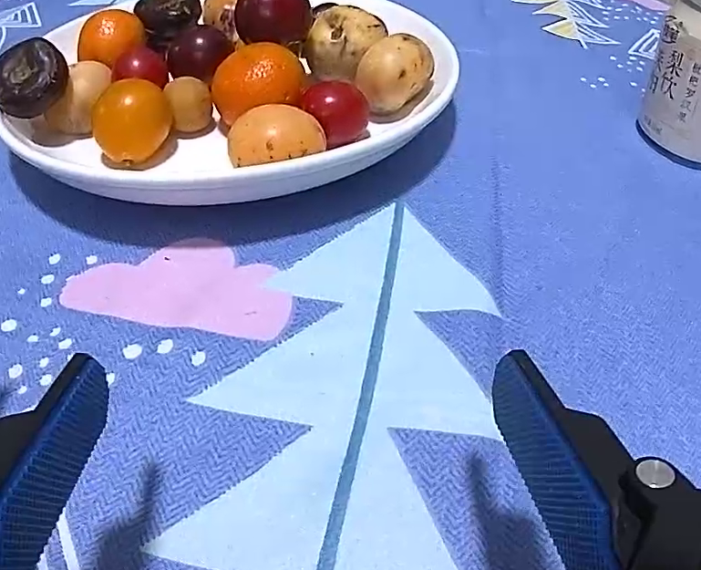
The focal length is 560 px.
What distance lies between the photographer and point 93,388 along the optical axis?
9.9 cm

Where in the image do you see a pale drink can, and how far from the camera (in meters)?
(700, 79), 0.244 meters

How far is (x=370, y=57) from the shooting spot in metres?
0.258

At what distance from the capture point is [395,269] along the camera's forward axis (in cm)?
21.7

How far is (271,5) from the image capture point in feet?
0.821

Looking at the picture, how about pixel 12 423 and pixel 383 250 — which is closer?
pixel 12 423

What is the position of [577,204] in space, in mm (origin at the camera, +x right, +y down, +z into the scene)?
(108, -35, 250)

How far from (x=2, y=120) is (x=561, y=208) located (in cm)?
26.8

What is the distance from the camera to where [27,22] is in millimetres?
412

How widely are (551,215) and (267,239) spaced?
5.02 inches

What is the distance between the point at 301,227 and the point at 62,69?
5.50 inches

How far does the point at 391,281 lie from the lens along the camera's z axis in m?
0.212

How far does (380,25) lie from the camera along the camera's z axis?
28.5 centimetres

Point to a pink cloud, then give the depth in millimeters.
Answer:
(180, 289), 204 millimeters

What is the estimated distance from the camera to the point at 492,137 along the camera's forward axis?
287mm

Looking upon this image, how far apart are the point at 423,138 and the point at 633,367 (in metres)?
0.159

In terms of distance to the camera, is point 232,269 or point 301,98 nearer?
point 232,269

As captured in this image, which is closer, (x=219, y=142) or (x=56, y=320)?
(x=56, y=320)

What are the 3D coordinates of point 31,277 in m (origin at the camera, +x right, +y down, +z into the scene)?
(-0.129, 0.000, 0.203)
